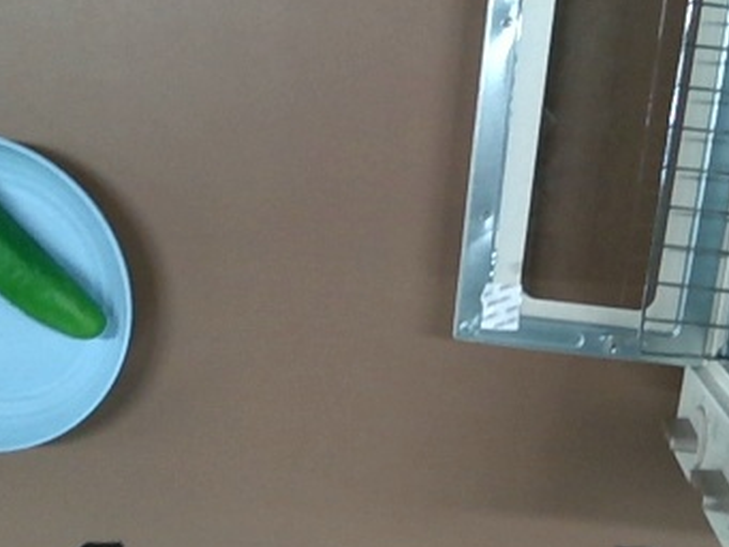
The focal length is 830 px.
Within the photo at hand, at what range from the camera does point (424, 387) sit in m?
0.587

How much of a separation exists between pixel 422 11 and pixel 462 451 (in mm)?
308

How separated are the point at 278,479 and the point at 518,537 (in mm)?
182

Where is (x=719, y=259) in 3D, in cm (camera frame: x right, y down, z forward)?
(22.1, -0.9, 49.6)

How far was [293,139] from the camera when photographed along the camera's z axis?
55.7 centimetres

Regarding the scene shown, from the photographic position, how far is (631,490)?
0.587m

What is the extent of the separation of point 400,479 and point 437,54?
0.303 meters

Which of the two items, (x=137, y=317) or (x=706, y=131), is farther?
(x=137, y=317)

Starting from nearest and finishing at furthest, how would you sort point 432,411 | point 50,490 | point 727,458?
1. point 727,458
2. point 432,411
3. point 50,490

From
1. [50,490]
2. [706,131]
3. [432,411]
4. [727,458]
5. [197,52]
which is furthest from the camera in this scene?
[50,490]

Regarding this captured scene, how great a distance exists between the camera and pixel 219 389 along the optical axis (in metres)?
0.602

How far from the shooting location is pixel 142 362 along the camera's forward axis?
603 millimetres

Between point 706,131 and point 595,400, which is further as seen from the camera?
point 595,400

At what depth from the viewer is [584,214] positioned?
550 mm

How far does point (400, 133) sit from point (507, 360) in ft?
0.573

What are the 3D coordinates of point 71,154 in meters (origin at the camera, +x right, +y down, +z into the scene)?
(-0.197, -0.081, 0.575)

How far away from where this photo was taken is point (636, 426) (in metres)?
0.577

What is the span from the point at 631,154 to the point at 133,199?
1.112 ft

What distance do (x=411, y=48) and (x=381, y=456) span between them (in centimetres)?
28.8

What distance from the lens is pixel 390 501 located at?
0.609 m

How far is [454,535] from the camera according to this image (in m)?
0.609

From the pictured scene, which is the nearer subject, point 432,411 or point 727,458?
point 727,458

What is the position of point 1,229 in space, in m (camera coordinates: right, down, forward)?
(-0.235, -0.029, 0.556)
